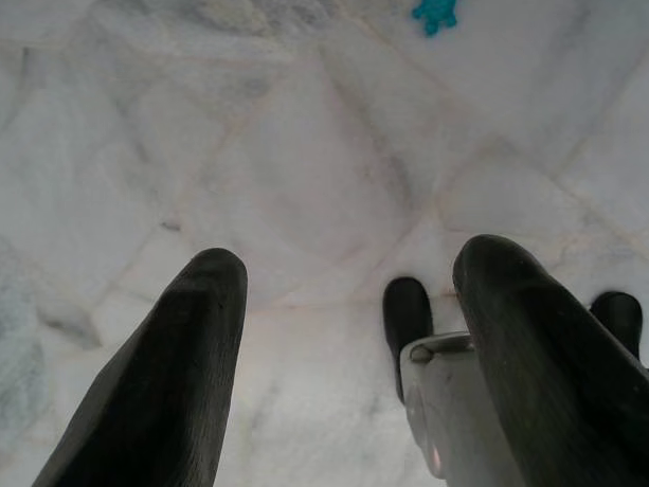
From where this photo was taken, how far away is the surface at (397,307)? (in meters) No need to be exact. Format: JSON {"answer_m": 0.62}
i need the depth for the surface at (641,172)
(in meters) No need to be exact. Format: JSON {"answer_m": 0.61}
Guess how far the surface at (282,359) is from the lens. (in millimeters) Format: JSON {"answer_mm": 661}
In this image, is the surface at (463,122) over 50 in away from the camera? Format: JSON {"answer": false}
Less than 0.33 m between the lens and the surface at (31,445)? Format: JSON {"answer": false}
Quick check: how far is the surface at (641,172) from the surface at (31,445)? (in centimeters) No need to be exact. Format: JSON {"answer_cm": 103}
